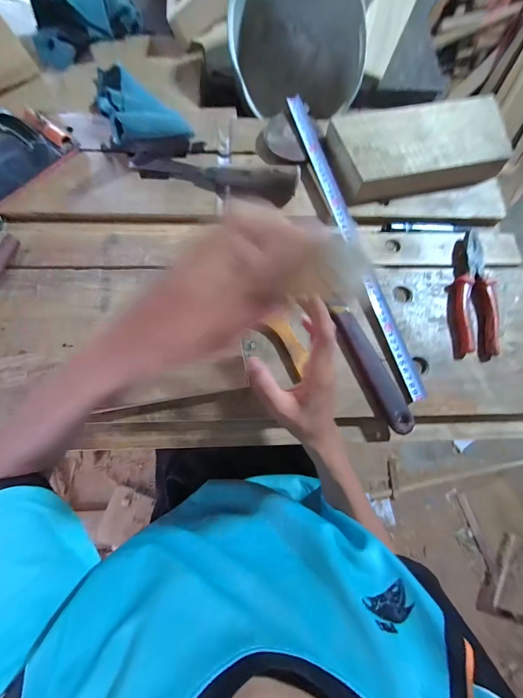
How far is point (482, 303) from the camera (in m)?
0.363
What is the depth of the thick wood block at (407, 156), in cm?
41.9
